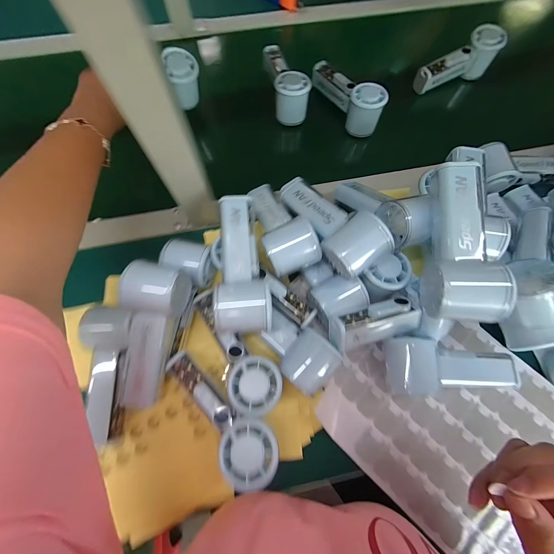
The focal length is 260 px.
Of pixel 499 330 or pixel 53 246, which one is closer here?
pixel 53 246

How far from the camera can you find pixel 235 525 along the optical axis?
0.713ft

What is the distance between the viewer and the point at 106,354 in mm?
299

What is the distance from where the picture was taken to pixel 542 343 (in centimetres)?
29.8

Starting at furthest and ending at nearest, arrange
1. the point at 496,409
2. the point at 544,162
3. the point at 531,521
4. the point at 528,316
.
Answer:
the point at 544,162, the point at 496,409, the point at 528,316, the point at 531,521

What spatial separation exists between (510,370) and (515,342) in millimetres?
41

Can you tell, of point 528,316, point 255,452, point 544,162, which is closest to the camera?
point 255,452

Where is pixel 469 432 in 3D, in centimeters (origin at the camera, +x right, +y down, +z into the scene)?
(22.8, 18.3, 30.4)

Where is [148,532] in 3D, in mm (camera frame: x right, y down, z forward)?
(-139, 277, 278)

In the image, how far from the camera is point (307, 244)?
0.285m

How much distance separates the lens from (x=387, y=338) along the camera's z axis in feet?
0.975

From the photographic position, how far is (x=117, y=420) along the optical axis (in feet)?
0.942

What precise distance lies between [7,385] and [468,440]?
0.432 meters

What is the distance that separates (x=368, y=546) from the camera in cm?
22.1

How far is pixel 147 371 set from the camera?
0.908 ft

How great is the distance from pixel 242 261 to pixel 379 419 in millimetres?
248

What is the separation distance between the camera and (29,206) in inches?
7.79

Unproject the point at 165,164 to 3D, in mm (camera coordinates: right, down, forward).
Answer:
(-116, -117, 266)

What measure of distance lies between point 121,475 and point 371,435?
28.7 cm

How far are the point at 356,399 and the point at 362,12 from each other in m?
0.758

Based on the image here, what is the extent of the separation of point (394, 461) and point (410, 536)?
0.069 metres

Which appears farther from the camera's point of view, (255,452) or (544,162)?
(544,162)

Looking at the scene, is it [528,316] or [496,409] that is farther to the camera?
[496,409]
